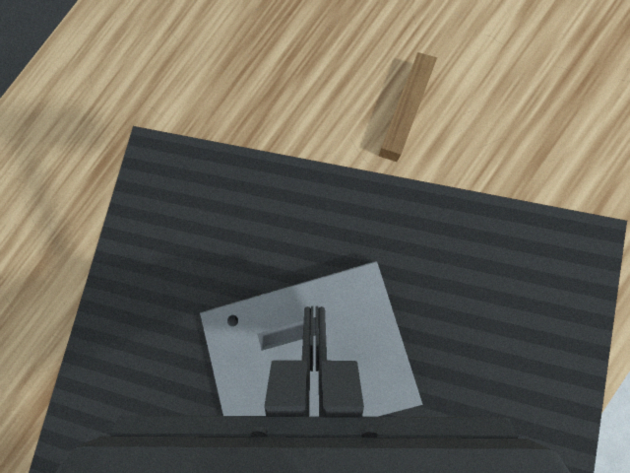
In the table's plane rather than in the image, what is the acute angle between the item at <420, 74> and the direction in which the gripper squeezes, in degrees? 69
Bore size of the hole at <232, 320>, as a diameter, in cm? 0.8
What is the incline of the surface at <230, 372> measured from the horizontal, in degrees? 0
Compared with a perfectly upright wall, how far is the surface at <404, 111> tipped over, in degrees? 90
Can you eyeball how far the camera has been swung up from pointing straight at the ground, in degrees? 8
